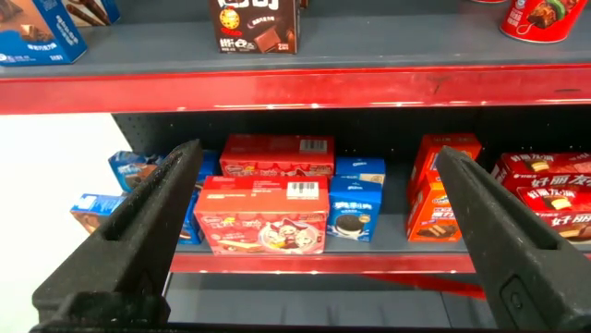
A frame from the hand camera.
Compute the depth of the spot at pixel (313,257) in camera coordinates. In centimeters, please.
Roughly 64.2 centimeters
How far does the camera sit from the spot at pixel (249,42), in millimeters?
Roughly 335 millimeters
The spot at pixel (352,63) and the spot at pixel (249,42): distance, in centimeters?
Roughly 11.6 centimeters
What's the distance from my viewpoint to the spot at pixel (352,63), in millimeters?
Roughly 324 millimeters
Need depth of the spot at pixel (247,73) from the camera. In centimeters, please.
Roughly 32.3 centimeters
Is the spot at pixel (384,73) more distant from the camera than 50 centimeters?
No
